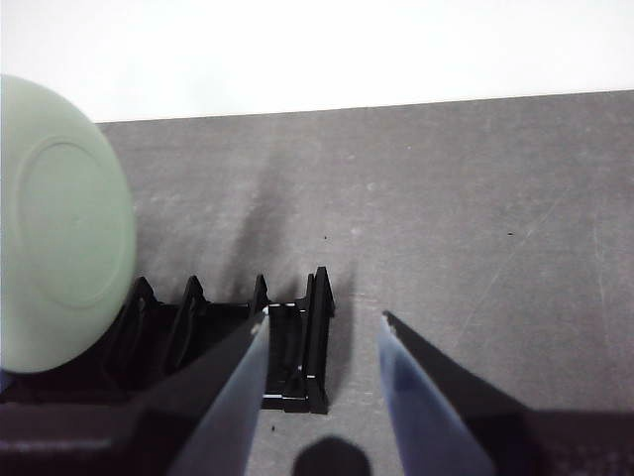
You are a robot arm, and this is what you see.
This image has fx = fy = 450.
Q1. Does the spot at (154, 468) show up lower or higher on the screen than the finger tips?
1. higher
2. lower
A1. 2.

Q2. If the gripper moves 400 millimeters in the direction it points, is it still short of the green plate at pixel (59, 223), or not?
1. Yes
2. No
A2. 2.

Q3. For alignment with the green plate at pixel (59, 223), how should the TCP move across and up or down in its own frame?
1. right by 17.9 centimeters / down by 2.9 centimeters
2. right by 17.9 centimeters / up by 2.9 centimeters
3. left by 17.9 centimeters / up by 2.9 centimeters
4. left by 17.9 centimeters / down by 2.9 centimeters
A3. 4.

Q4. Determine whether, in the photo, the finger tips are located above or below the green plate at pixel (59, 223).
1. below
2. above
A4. 1.

